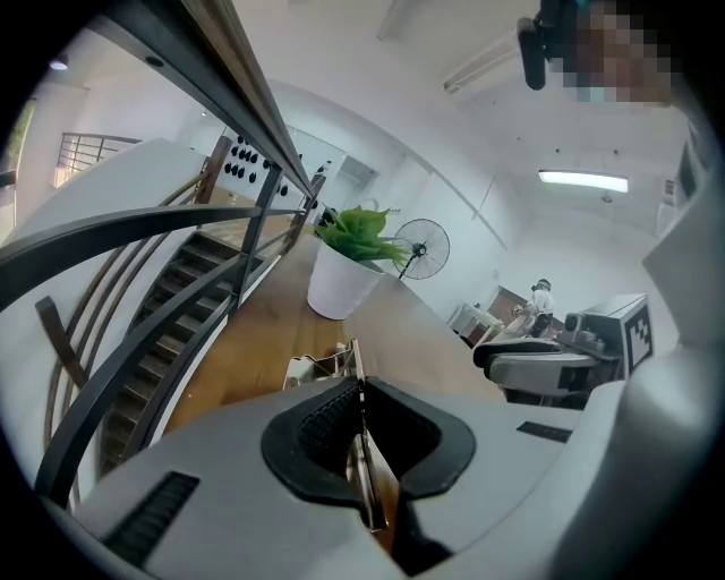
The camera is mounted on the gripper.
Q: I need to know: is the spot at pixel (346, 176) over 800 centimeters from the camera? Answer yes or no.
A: No
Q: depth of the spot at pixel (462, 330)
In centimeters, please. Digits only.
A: 306.2
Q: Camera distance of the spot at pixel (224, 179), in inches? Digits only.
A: 108.5
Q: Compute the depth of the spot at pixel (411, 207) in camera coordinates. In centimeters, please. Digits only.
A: 218.4
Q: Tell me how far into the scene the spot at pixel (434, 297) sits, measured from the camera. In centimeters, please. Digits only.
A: 280.3
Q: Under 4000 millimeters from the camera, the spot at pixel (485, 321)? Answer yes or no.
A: Yes
